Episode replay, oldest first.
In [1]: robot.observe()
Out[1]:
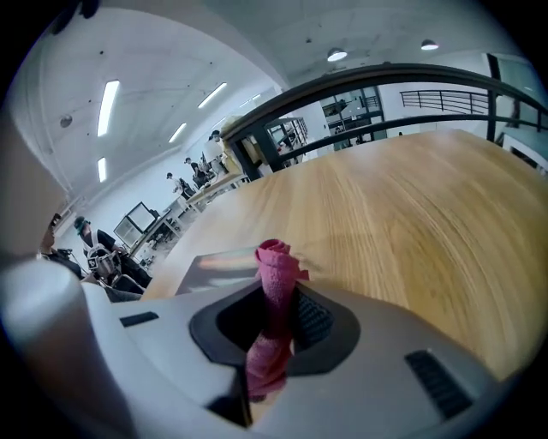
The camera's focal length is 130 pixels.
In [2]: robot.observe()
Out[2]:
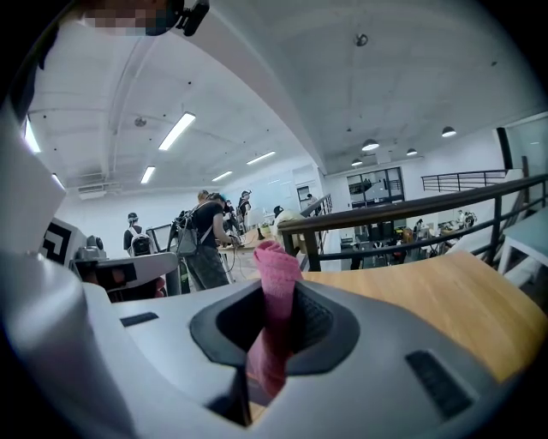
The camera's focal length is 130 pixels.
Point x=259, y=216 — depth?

145.1 centimetres

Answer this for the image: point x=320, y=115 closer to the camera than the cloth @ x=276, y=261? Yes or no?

no

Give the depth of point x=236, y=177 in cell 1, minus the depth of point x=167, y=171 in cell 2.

-324.6 centimetres

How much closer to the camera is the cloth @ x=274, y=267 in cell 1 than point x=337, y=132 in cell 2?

372.8 centimetres

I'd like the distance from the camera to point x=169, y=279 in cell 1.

26.1 centimetres

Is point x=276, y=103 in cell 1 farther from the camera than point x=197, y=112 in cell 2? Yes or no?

no

